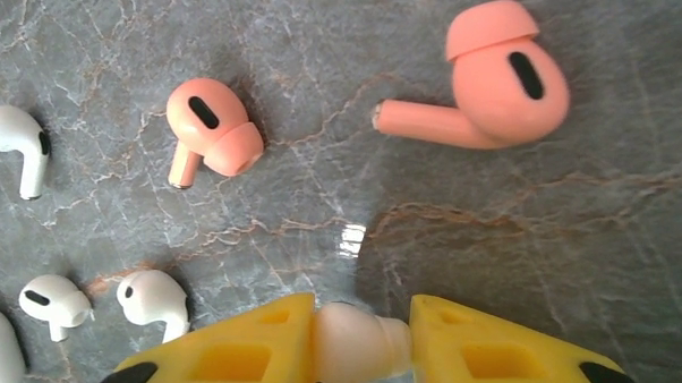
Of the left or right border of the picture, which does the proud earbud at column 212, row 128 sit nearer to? Left.
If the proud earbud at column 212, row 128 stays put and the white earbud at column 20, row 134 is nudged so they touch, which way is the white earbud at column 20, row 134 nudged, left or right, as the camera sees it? Right.
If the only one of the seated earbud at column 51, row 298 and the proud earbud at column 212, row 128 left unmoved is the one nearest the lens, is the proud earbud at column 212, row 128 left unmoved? Yes.
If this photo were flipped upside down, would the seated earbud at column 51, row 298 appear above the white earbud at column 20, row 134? Yes.
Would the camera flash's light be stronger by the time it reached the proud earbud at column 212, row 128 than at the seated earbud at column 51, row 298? Yes.
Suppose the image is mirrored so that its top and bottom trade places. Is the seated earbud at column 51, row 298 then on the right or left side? Left.
